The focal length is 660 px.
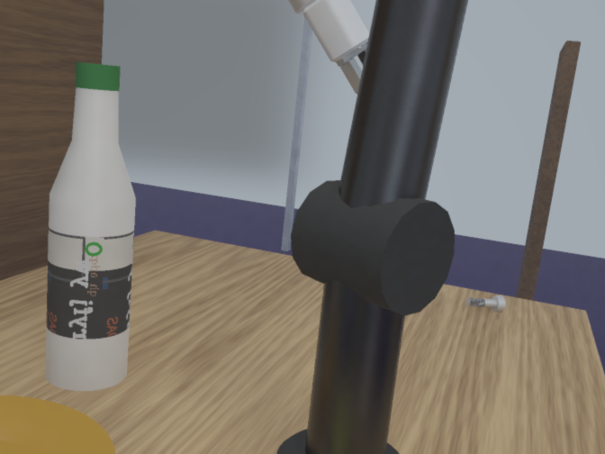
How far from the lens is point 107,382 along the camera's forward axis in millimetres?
481

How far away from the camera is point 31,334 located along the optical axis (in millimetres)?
560

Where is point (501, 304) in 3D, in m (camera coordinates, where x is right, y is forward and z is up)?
(0.225, 0.754, -0.088)

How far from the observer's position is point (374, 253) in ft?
0.986

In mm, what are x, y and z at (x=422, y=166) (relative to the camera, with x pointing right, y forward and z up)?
(57, 317, 29)

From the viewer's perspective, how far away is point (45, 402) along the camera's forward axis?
1.386 feet

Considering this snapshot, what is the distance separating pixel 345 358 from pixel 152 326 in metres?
0.323

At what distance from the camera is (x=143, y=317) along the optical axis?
62.8 cm

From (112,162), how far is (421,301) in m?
0.245

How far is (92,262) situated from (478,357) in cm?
36.5

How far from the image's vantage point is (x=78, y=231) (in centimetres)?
44.8

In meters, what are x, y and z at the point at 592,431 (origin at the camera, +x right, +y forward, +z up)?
(0.217, 0.502, -0.152)

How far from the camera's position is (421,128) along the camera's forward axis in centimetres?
31.1

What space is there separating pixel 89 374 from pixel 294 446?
0.600 feet

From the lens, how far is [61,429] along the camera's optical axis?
40.0cm

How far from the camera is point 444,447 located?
0.454 meters
